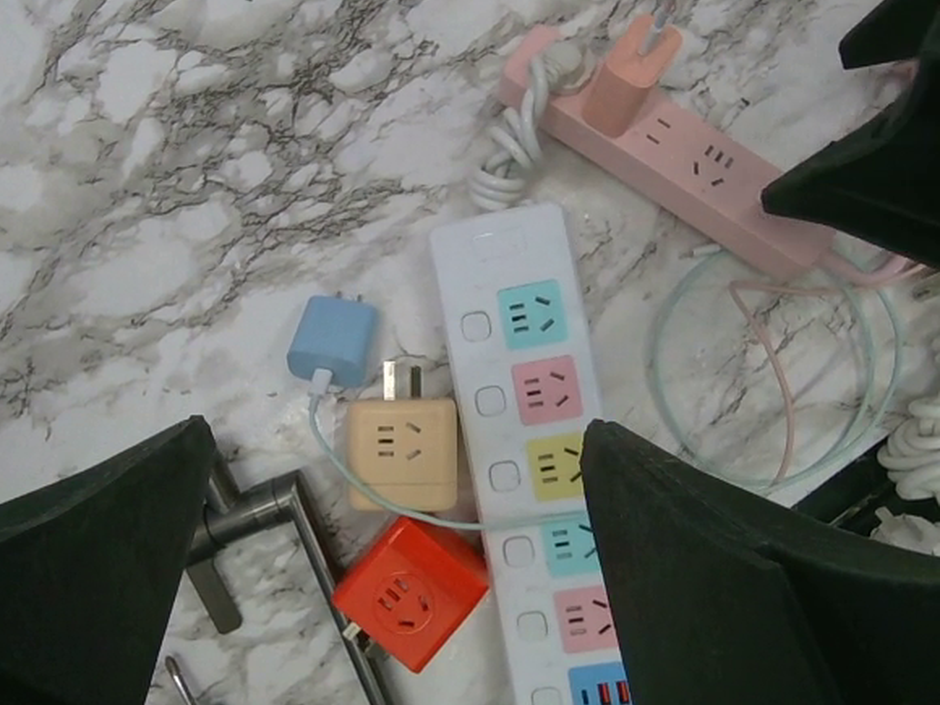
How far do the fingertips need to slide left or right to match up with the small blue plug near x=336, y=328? Left 4.3 centimeters
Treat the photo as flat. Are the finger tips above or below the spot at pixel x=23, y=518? Above
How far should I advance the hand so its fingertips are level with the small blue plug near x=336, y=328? 15.6 centimeters
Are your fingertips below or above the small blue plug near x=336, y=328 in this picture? Below
